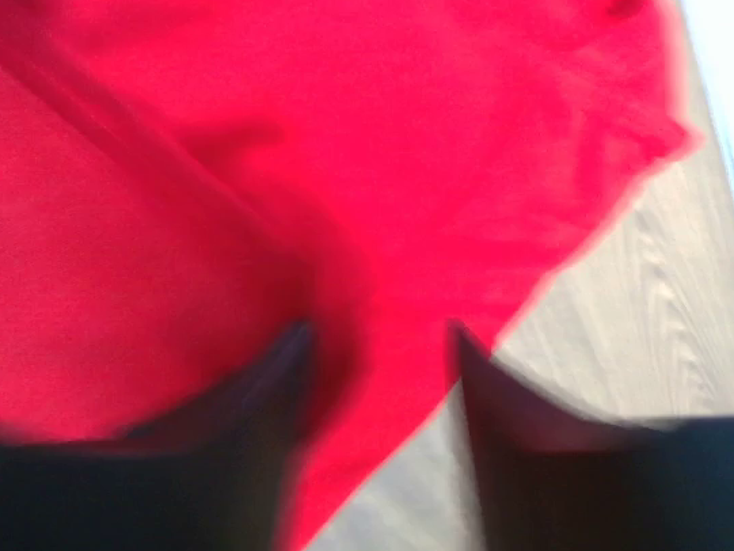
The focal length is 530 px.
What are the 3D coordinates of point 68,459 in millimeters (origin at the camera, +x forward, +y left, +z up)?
(42, 22, -14)

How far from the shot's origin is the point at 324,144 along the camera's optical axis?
167 millimetres

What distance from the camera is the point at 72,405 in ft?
0.520

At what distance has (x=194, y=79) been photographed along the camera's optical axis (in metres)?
0.146

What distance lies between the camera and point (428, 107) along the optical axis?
17.8cm

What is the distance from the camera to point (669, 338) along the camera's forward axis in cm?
25.2

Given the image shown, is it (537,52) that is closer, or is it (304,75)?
(304,75)

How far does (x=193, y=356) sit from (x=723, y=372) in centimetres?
26.7

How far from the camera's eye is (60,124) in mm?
141

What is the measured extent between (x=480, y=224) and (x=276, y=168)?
76 mm

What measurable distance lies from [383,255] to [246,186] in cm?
5.0

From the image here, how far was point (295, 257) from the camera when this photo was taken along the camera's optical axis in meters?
0.172

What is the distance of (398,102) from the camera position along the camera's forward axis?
0.174 meters

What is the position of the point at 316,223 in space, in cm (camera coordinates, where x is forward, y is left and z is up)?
(17.2, 1.6, 1.7)

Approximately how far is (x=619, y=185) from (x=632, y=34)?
5.9cm

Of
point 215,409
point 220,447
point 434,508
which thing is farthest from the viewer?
point 434,508

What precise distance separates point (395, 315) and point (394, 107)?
7.1cm

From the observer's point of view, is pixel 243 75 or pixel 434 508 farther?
pixel 434 508

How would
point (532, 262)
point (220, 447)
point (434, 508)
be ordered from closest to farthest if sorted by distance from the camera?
point (220, 447)
point (532, 262)
point (434, 508)

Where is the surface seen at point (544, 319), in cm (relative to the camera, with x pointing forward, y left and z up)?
(22.2, -7.5, -1.9)

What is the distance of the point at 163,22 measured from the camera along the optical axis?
142 millimetres

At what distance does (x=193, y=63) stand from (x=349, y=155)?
53 mm

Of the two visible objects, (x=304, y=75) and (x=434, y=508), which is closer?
(x=304, y=75)
